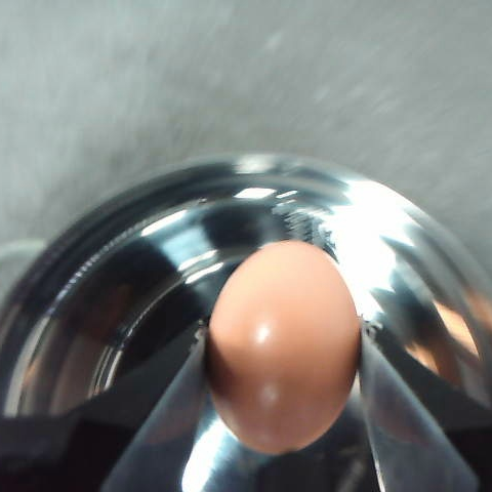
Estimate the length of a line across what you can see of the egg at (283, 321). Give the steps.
Physical size ≈ 5.5 cm
Opposite edges: (283, 241), (283, 452)
Size in pixels = 452 - 241 = 211 px
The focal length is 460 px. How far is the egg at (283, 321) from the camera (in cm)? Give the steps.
Distance from the camera = focal length * physical size / size in pixels = 460 * 5.5 / 211 = 12.0 cm
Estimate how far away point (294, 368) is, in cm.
10.8
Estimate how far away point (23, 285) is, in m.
0.214
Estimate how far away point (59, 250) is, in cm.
22.2
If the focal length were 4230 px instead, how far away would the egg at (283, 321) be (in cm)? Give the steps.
Distance from the camera = focal length * physical size / size in pixels = 4230 * 5.5 / 211 = 110.3 cm
